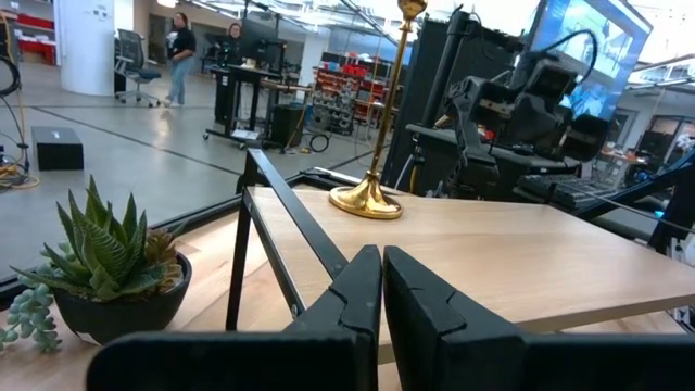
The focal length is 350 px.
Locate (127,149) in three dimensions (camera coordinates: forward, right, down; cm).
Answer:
(276.4, -176.7, -39.3)

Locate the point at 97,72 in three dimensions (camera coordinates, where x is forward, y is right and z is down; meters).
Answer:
(3.735, -2.722, -1.361)

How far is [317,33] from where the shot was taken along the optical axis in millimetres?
3779

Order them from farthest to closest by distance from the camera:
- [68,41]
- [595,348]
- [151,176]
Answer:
[68,41], [151,176], [595,348]

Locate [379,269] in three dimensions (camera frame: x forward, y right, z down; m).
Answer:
(0.087, 0.007, 0.017)

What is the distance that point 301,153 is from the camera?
10.690ft

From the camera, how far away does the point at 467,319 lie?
6.2cm

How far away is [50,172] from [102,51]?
7.094 feet

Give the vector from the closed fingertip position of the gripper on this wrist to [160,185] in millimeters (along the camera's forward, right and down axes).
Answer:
(2179, -1256, -109)

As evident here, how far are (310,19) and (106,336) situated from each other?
3986 millimetres

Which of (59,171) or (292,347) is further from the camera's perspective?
(59,171)

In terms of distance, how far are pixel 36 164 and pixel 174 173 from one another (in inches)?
32.41

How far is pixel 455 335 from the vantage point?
0.057 meters

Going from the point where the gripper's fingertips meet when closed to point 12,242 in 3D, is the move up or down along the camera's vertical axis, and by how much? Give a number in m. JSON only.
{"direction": "down", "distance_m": 0.174}

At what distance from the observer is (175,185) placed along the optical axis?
2321 millimetres

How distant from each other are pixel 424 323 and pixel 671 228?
763 mm

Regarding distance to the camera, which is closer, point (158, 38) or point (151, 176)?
point (151, 176)

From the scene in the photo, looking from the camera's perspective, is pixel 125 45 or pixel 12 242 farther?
pixel 125 45

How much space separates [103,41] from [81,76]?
439 mm

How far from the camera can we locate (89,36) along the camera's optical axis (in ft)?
11.817

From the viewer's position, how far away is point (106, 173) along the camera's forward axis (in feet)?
7.663

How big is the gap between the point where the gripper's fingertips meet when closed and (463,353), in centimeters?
5.9

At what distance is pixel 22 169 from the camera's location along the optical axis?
7.030 ft

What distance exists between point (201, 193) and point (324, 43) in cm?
238.1

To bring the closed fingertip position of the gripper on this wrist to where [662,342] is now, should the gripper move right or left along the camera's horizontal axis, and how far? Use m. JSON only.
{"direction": "right", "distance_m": 0.021}

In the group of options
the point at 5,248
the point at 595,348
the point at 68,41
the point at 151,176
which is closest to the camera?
the point at 595,348

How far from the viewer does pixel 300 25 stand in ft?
12.303
